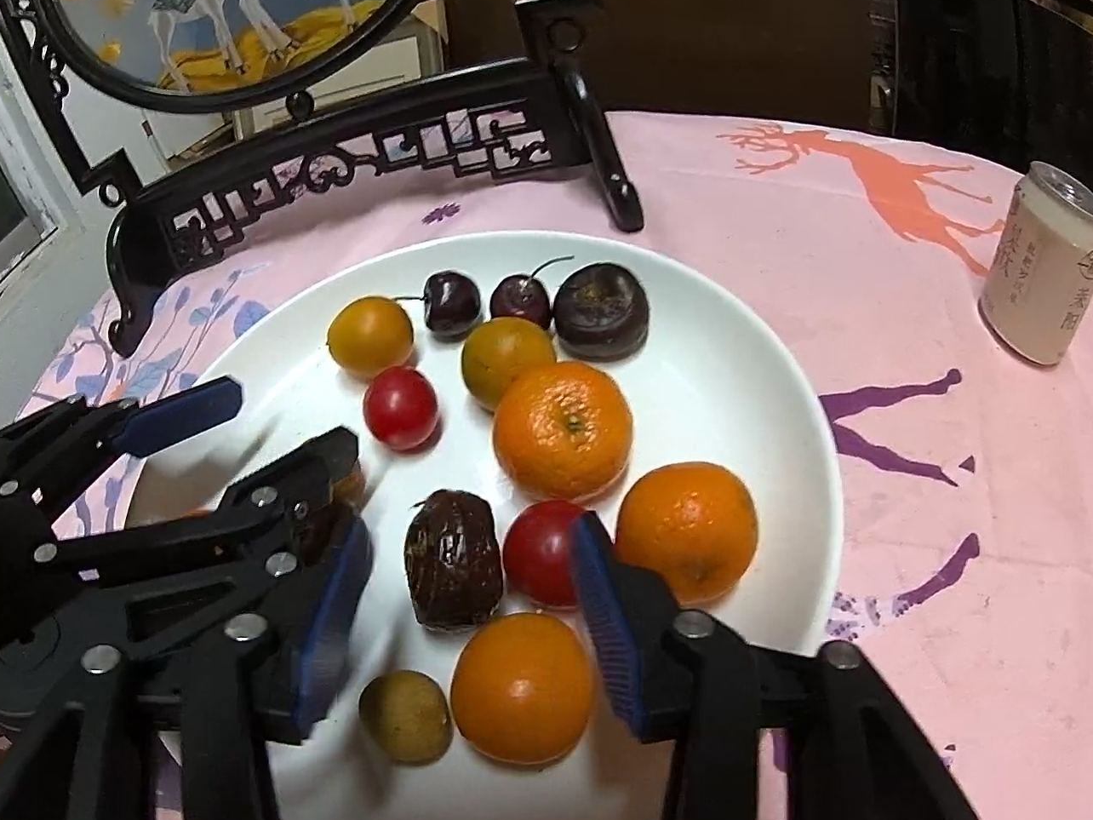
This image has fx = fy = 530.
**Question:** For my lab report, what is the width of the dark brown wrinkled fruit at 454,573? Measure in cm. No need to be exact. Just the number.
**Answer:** 3

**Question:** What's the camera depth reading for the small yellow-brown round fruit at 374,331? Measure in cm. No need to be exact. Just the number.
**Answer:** 21

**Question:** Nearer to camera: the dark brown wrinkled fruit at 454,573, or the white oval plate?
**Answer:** dark brown wrinkled fruit

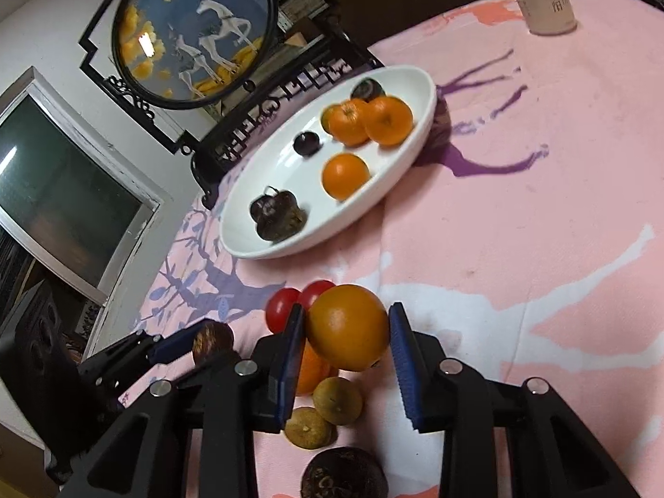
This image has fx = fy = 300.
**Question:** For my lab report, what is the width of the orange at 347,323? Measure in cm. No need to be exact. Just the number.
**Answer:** 4

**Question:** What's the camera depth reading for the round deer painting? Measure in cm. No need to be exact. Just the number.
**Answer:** 34

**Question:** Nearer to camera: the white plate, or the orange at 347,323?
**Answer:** orange

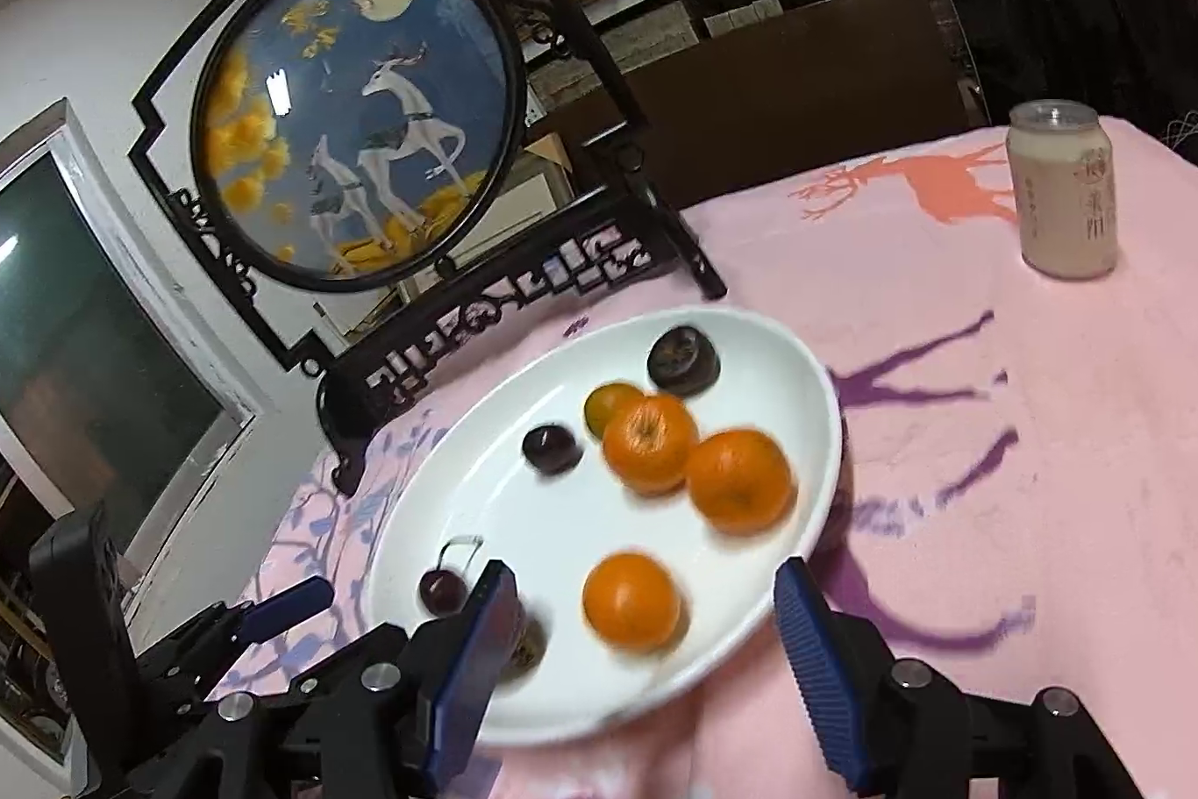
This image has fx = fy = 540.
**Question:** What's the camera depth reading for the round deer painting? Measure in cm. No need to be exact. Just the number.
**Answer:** 33

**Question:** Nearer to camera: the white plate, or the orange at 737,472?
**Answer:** orange

